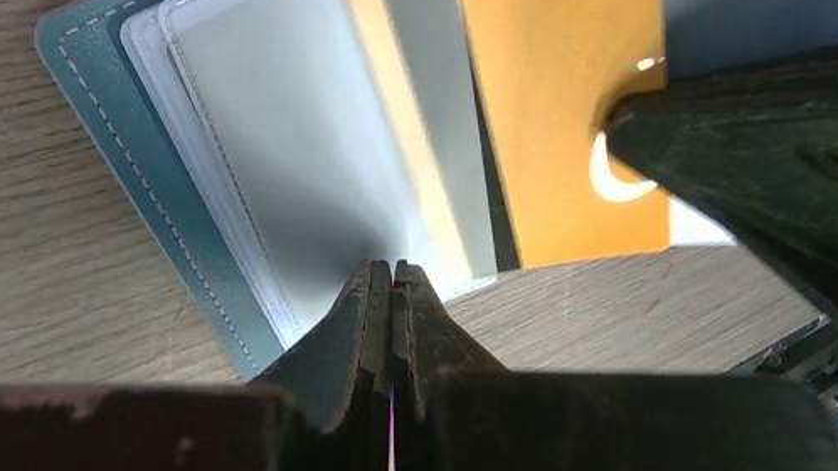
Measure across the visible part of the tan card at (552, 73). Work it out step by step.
Real size ~ 3.5 cm
Endpoints: (478, 84), (659, 59)
Size in the image = sqrt((659 - 478)**2 + (84 - 59)**2) = 183 px
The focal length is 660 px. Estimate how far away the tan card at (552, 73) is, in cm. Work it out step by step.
Depth = focal length * real size / size in the image = 660 * 3.5 / 183 = 12.6 cm
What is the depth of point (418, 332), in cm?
9.7
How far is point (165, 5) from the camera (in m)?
0.107
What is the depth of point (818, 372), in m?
0.338
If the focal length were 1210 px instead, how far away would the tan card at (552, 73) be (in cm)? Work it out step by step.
Depth = focal length * real size / size in the image = 1210 * 3.5 / 183 = 23.1 cm
